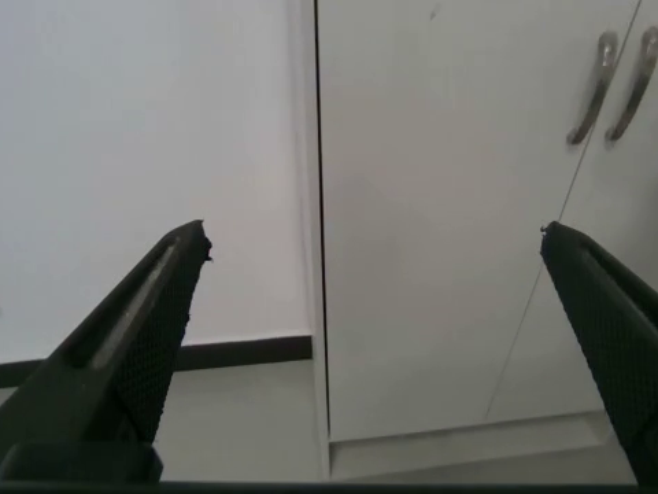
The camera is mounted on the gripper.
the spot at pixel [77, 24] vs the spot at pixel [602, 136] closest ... spot at pixel [602, 136]
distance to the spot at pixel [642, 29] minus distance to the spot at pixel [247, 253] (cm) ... -36.8
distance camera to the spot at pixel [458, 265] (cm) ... 41.0
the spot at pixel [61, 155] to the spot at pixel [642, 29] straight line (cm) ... 60.1
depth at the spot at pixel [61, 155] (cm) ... 55.3
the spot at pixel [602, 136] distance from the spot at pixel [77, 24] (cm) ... 52.2
